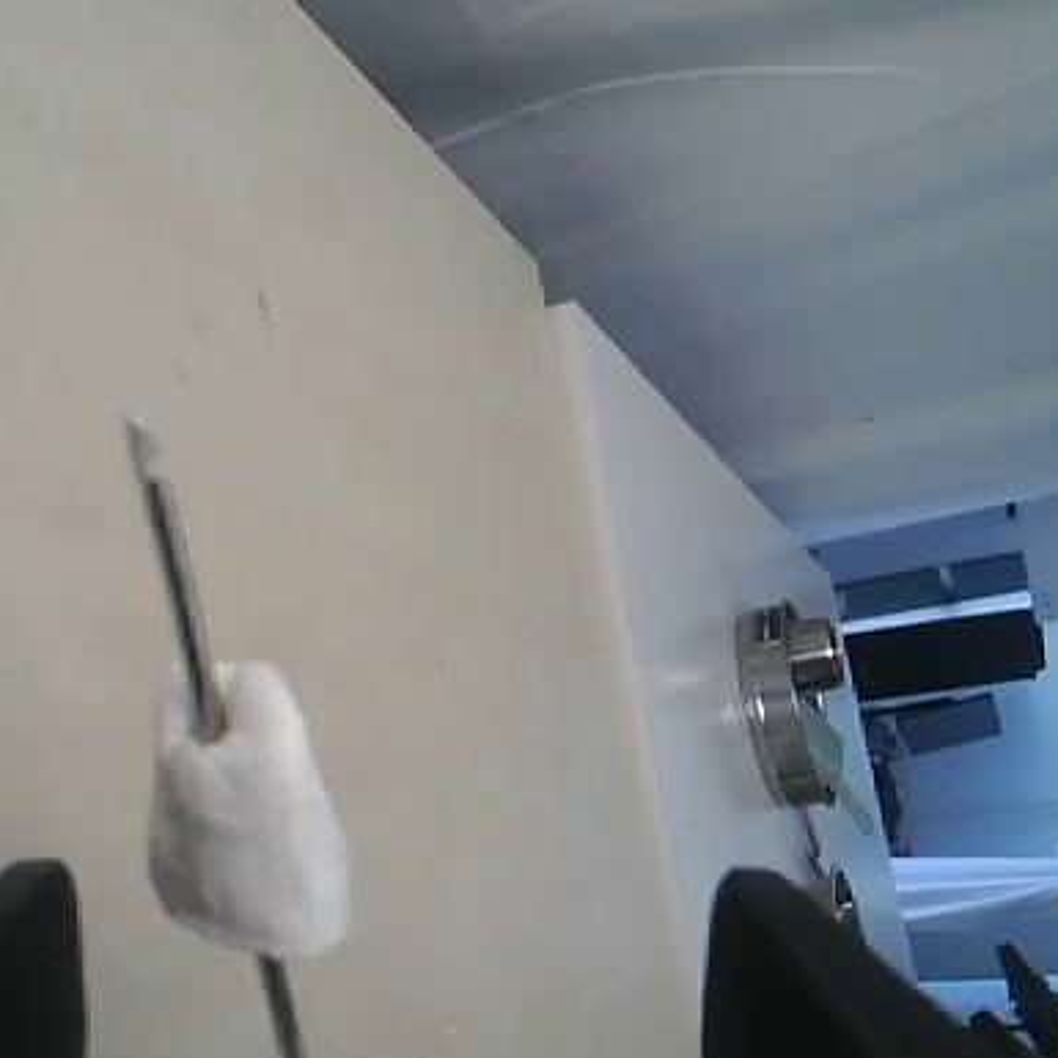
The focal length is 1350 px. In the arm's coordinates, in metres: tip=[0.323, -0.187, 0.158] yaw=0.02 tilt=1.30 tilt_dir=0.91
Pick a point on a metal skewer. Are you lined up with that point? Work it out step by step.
Metal skewer: pixel (144, 446)
Spot straight below the gripper: left of the picture
Error right in the picture ≈ 0.177 m
Error up in the picture ≈ 0.208 m
Picture right, in the arm's axes = (cos(yaw), sin(yaw)) = (cos(0.02), sin(0.02)) = (1.000, 0.020)
Picture up, in the arm's axes = (-sin(yaw), cos(yaw)) = (-0.020, 1.000)
Move = error right × picture right + error up × picture up = 0.177 × (1.000, 0.020) + 0.208 × (-0.020, 1.000) = (0.173, 0.212) m
Target = tip + move = (0.323, -0.187) + (0.173, 0.212) = (0.496, 0.025) m
Length of the move = √(0.173² + 0.212²) = 0.274 m
Lined up (within 0.02 m)? 0.274 ≥ 0.02, so no
